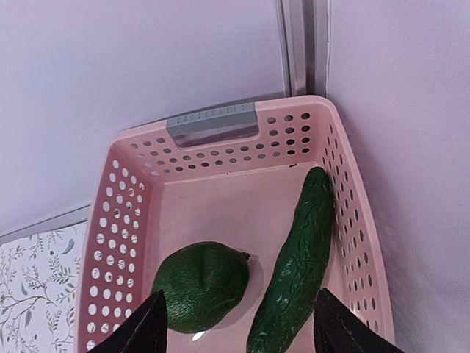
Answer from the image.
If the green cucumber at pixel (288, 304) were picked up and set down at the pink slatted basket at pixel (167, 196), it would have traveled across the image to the left.
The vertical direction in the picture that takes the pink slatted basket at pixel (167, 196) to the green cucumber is down.
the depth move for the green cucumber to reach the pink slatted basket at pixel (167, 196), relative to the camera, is farther
